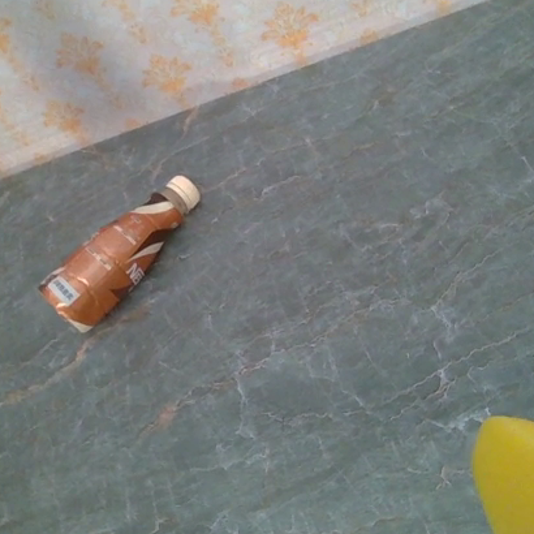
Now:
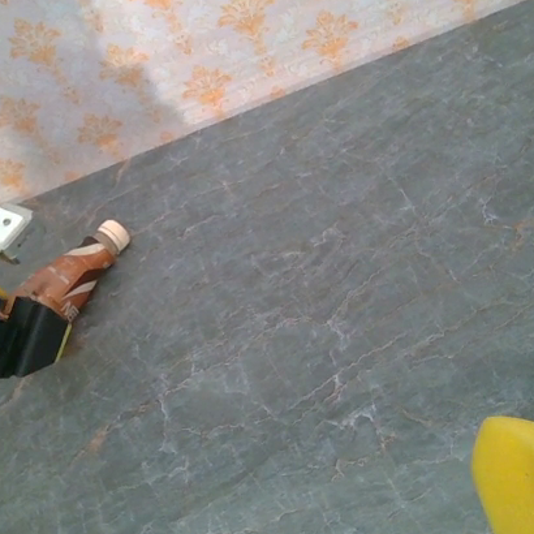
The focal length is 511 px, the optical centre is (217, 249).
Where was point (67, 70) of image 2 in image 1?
[135, 5]
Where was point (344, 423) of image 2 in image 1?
[451, 426]
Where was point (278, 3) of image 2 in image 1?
out of view
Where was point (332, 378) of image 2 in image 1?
[437, 373]
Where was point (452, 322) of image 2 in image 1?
out of view
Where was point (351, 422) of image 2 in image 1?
[459, 425]
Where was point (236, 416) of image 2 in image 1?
[323, 404]
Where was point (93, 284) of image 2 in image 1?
[160, 245]
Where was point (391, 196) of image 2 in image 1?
[510, 164]
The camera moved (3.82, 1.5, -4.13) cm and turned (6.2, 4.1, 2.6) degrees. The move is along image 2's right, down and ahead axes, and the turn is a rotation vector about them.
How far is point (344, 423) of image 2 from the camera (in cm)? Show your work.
Match in image 1: (451, 426)
Lens distortion: small
Corrected for the turn = (451, 426) rotated by (-6.2, -4.1, -2.6) degrees = (426, 474)
Parallax in x = 426 − 344 = 82 px
Pixels from centre = 426 − 217 = 209 px
Depth = (focal length × move right − pixels from centre × move ahead) / parallax = (511 × 3.82 − 209 × (-4.13)) / 82 = (1952.02 − (-863.17)) / 82 = 2815.19 / 82 = 34.3 cm
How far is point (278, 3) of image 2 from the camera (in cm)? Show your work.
Match in image 1: out of view, so can't triangulate
Estimated depth ≈ 51.2 cm
